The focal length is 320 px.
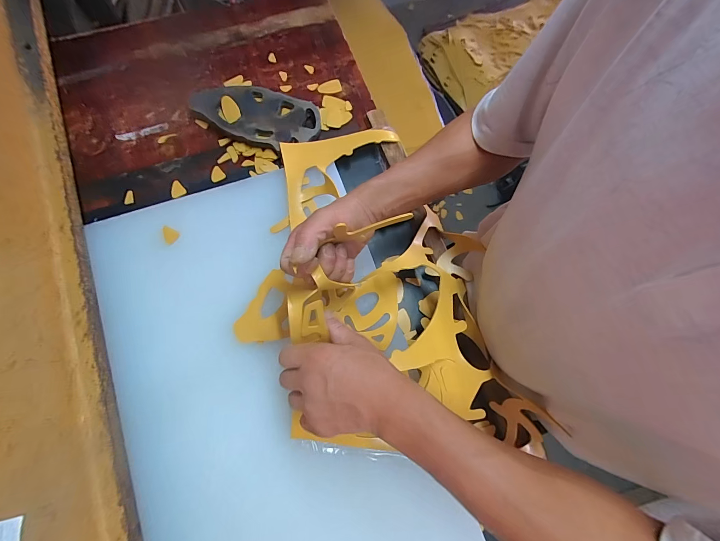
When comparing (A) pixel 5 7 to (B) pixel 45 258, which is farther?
(A) pixel 5 7

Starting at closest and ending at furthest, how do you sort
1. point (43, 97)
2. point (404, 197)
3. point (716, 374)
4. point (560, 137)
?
point (716, 374), point (560, 137), point (404, 197), point (43, 97)

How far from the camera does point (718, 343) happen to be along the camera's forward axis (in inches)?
6.84

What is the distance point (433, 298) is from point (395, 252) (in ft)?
0.33

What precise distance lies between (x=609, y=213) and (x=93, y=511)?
563 mm

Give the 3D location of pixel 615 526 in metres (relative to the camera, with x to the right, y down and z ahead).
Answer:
(0.178, 0.178, 0.222)

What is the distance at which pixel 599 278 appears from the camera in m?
0.23

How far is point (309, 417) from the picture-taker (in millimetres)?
309

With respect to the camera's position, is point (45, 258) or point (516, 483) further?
point (45, 258)

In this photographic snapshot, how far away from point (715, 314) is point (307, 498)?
0.58 m

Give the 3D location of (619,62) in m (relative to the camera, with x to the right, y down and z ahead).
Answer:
(0.166, -0.133, 0.204)

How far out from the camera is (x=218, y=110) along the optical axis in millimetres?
573

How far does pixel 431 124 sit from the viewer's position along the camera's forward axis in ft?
4.79

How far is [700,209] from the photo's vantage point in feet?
0.55

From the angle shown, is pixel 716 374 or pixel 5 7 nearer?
pixel 716 374

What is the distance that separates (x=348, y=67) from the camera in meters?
0.63

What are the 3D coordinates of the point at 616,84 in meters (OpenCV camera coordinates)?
(0.167, -0.121, 0.208)

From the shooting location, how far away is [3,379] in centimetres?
30.9

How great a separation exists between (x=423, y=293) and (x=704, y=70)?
399 mm

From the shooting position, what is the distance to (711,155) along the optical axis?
0.16 metres

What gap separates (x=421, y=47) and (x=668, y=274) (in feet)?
5.75

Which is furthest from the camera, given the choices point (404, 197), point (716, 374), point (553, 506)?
point (404, 197)

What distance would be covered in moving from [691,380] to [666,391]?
0.02m
